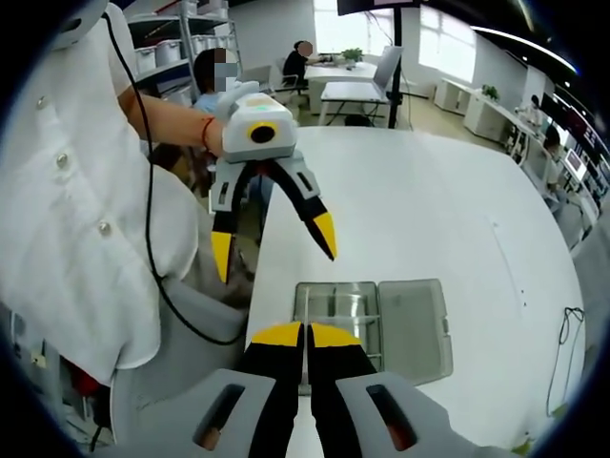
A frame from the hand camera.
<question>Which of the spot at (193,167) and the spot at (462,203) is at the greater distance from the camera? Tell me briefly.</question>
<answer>The spot at (193,167) is the more distant one.</answer>
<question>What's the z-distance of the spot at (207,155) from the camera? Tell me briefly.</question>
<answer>Depth: 88.2 cm.</answer>
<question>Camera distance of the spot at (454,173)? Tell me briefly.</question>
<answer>That's 48.3 cm.</answer>
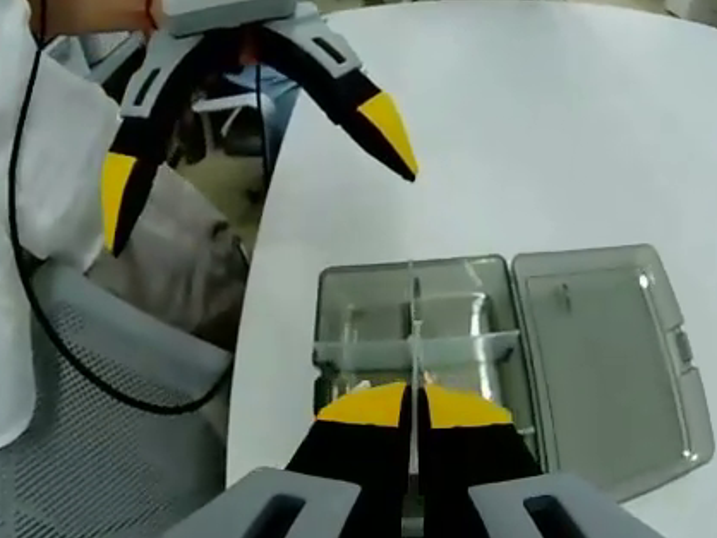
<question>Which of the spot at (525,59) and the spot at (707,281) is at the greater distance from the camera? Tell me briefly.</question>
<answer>The spot at (525,59) is the more distant one.</answer>
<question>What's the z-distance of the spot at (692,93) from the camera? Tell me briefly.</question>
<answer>Depth: 30.2 cm.</answer>
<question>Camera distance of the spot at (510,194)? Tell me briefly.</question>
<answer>That's 28.2 cm.</answer>
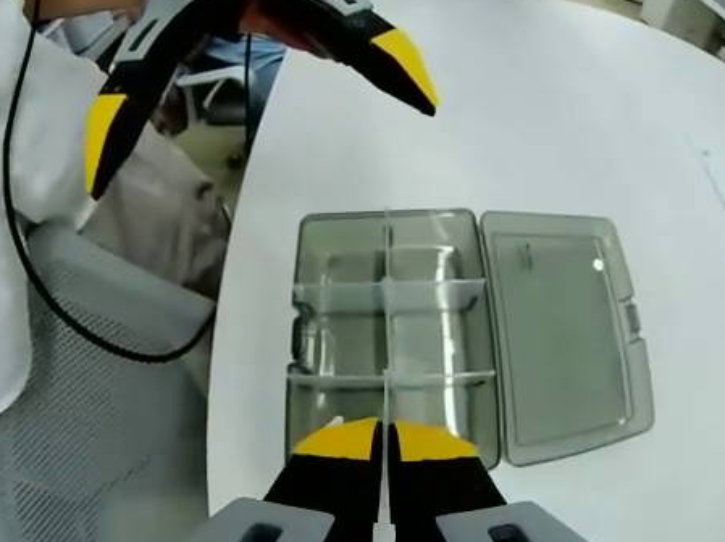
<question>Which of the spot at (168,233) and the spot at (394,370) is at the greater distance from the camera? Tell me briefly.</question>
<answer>The spot at (168,233) is the more distant one.</answer>
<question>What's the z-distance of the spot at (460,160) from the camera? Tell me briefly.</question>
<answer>Depth: 28.7 cm.</answer>
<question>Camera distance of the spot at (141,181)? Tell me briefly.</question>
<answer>That's 24.0 cm.</answer>
